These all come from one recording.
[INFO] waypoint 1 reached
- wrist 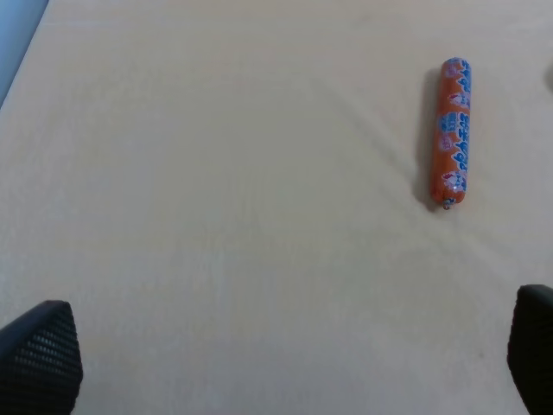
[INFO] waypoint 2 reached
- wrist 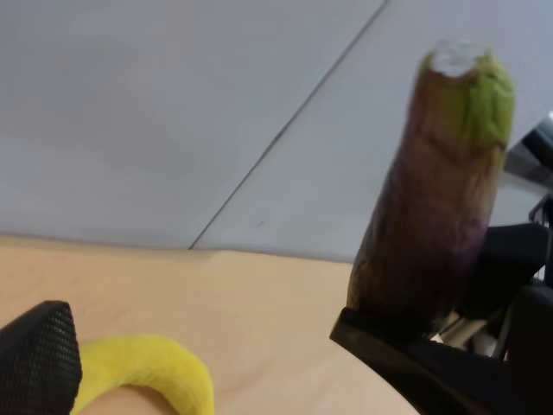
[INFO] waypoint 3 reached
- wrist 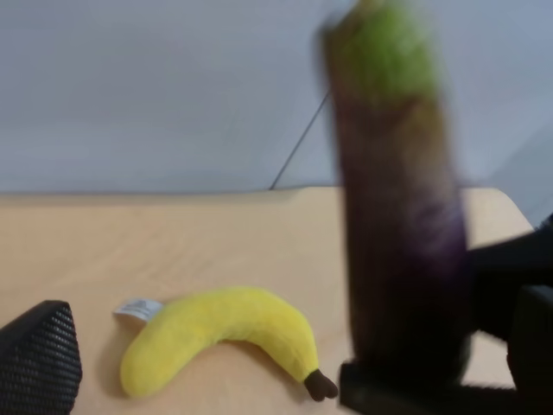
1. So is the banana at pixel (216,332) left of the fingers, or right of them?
left
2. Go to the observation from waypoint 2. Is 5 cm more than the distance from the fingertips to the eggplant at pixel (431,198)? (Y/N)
N
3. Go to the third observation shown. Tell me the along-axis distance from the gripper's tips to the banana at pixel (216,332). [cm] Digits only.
24.5
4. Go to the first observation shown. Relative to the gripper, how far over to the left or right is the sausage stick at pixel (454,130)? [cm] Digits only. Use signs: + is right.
14.4
